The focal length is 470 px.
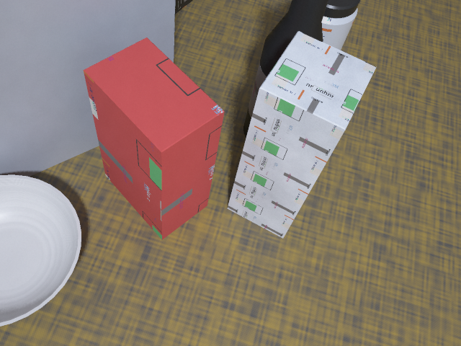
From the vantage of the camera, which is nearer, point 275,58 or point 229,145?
point 275,58

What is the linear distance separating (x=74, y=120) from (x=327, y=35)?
28.2 cm

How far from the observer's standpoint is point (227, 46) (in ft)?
2.102

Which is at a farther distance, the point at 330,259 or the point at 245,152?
the point at 330,259

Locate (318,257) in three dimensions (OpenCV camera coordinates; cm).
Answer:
(9.4, 9.1, 49.9)

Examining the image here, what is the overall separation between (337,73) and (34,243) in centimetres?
33.1

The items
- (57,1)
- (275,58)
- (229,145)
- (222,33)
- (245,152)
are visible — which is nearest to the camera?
(57,1)

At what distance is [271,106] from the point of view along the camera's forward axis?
351 mm

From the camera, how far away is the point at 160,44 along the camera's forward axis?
1.514 feet

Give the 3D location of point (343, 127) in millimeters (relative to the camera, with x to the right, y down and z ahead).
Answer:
(80, -32, 332)

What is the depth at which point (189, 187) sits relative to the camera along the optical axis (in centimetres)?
43.2

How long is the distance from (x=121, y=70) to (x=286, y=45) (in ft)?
0.504

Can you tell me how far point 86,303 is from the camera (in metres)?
0.445

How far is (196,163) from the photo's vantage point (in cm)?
40.4

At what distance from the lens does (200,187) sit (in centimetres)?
45.6

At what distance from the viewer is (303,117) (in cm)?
34.3

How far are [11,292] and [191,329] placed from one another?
17.3 cm
